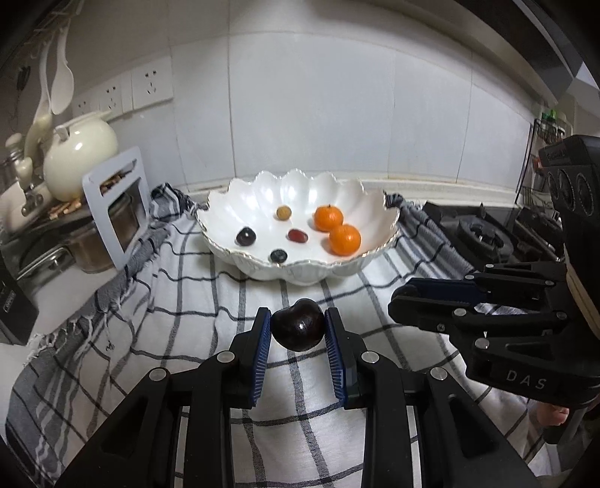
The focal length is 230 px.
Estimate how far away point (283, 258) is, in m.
0.303
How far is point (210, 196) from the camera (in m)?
0.332
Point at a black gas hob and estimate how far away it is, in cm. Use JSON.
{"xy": [484, 234], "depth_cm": 29.9}
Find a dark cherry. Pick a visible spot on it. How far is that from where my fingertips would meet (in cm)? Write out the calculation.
Where the fingertips would meet: pixel (296, 315), depth ≈ 13.1 cm
Dark cherry: pixel (296, 326), depth ≈ 11.0 cm
Ahead = object depth - fingertip depth = 11.0 - 13.1 = -2.1 cm
Right of the fingertips ≈ 0.0 cm
Down from the fingertips ≈ 0.0 cm
Straight-line distance = √(ahead² + right² + down²) = √((-2.1)² + 0.0² + 0.0²) = 2.1 cm
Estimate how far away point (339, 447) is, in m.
0.136
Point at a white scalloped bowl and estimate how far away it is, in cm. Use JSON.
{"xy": [251, 204], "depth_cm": 39.3}
